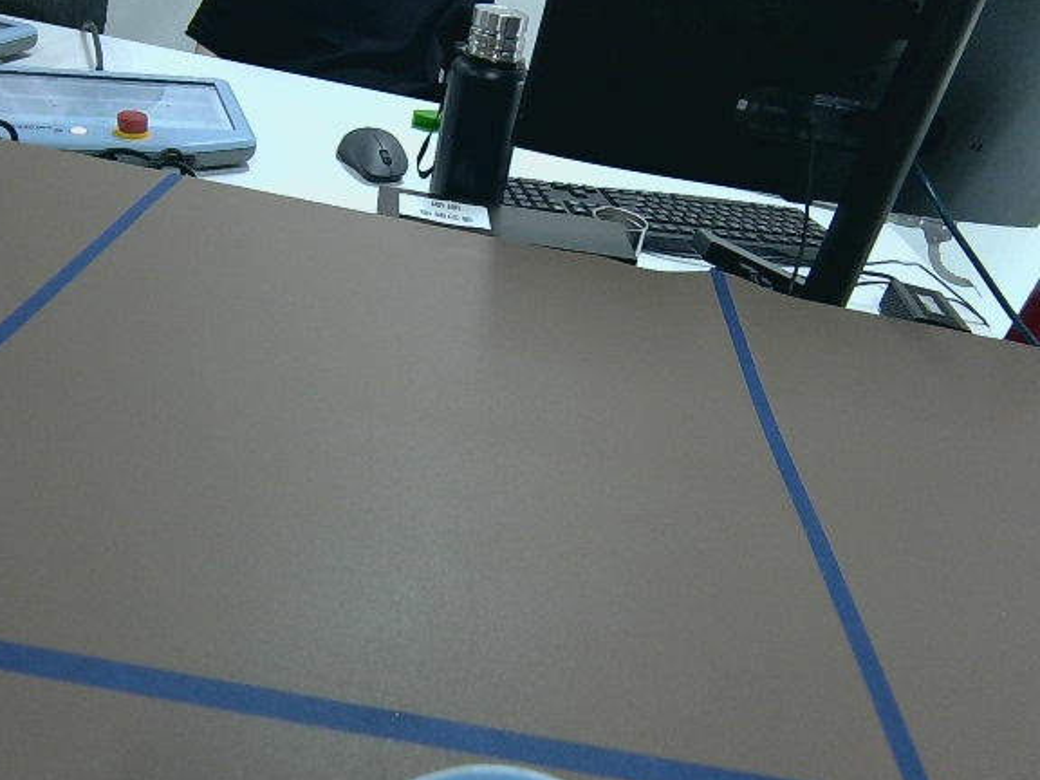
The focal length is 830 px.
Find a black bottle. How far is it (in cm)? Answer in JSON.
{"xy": [488, 71], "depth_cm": 68.9}
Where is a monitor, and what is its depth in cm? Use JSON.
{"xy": [724, 53], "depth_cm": 64.6}
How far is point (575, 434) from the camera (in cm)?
41.4
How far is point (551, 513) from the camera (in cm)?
36.3
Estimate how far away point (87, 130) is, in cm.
80.7
